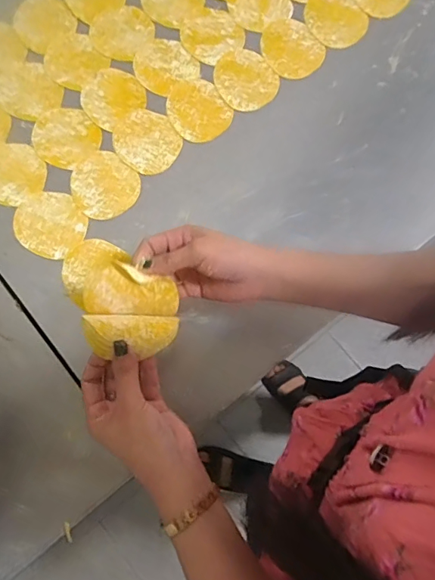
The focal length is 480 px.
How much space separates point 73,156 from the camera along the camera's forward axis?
581 millimetres

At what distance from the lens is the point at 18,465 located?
1.667ft

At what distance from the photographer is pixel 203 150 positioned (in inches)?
23.44

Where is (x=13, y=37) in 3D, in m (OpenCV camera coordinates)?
(-0.262, -0.323, 0.604)

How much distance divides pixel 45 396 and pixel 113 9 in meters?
0.508

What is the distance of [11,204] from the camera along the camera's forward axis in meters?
0.561

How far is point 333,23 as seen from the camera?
2.089 feet

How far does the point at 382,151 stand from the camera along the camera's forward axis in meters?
0.608

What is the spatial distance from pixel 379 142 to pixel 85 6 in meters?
0.421

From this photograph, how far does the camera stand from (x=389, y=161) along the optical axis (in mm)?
609

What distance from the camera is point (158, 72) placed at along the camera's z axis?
2.018ft

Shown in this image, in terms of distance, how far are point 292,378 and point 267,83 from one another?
829 mm

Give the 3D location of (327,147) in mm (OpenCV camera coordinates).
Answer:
(135, -176, 601)

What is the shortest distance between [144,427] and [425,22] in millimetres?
630

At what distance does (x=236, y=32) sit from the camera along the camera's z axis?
63.0cm

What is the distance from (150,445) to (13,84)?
1.593 feet

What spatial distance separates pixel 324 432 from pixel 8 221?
41.9cm

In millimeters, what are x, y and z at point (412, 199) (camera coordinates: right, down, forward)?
(238, -111, 598)
